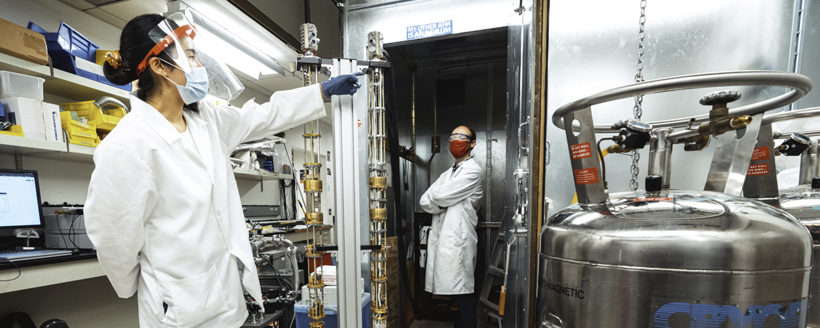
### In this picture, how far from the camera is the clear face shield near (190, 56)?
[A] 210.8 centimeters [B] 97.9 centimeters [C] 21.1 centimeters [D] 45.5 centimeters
[B] 97.9 centimeters

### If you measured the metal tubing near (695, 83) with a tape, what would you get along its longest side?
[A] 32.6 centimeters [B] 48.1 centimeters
[B] 48.1 centimeters

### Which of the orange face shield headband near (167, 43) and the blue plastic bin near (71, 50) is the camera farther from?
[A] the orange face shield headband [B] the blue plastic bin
[B] the blue plastic bin

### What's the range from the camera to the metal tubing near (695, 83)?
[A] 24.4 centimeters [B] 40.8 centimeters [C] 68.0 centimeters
[C] 68.0 centimeters

